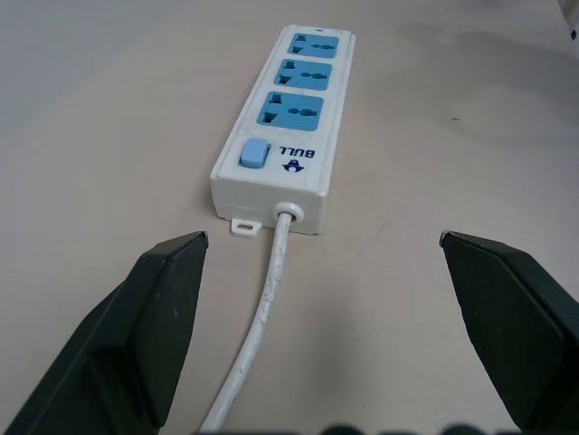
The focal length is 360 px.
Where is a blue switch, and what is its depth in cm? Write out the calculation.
Position in the image: (256, 149)
Edge pixels: (243, 149), (266, 157)
Apparent size = √((266 - 243)² + (157 - 149)²) = 24 px
True size ≈ 1.2 cm
Distance from the camera = focal length · true size / apparent size = 360 · 1.2 / 24 = 18.0 cm
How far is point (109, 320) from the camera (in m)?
0.062
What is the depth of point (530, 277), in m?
0.070
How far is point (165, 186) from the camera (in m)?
0.209
